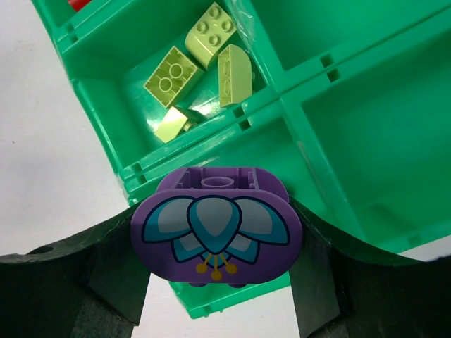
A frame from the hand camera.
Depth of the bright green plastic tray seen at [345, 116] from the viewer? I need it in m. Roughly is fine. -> About 0.24 m.
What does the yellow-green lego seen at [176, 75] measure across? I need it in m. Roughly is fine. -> About 0.05 m.
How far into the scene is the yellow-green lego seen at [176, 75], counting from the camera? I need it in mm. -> About 254 mm.
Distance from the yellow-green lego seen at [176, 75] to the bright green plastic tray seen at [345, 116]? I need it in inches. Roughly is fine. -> About 6 in.
